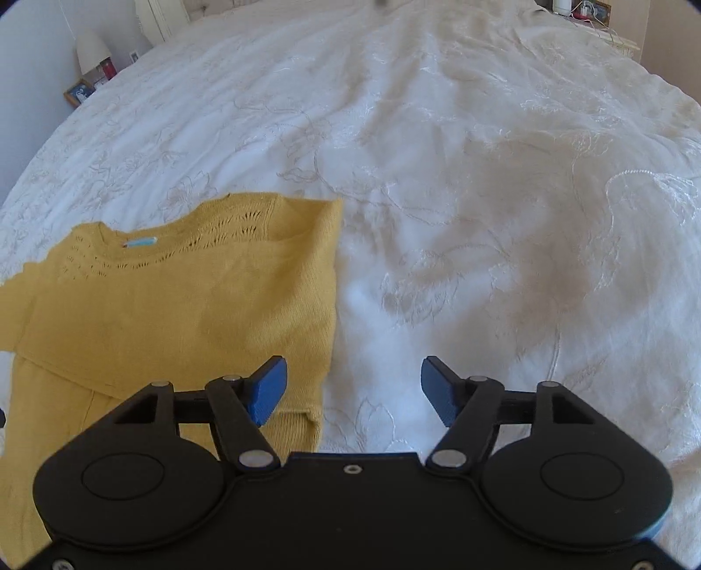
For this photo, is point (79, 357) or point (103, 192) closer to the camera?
point (79, 357)
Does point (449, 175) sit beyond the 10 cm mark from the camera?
yes
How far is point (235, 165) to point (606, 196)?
33.4 cm
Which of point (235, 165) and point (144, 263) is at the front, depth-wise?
point (144, 263)
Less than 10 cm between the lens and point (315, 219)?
no
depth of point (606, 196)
15.5 cm
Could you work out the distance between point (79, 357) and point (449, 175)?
36.8 cm
